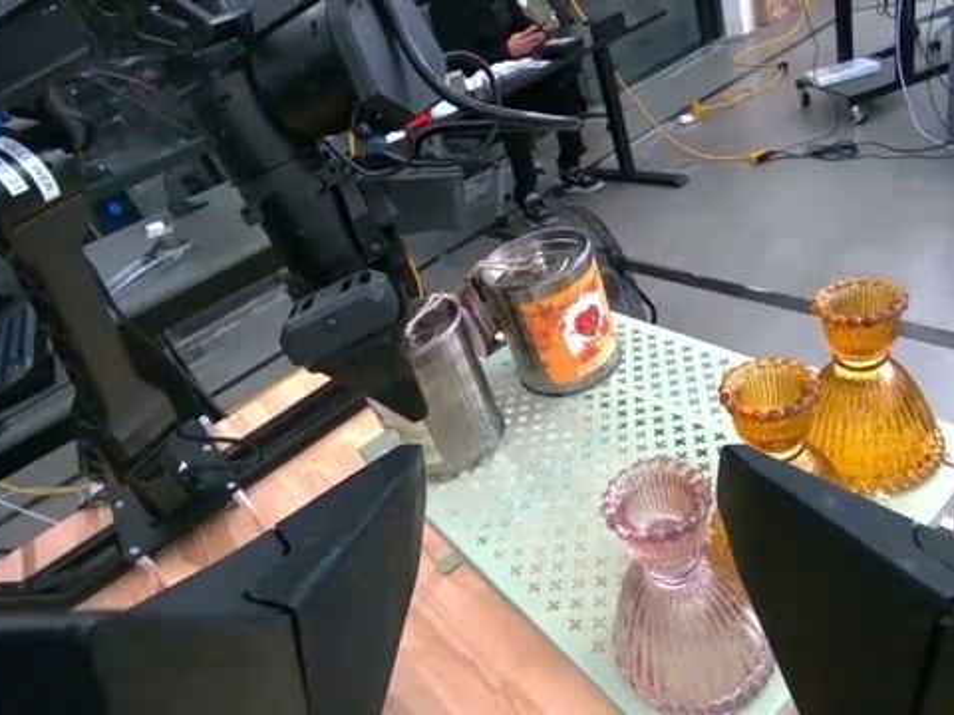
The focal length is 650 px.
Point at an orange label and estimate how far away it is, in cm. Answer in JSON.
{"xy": [551, 306], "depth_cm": 40.4}
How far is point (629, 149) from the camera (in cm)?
337.5
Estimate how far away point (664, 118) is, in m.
4.005
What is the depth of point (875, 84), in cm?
302.0
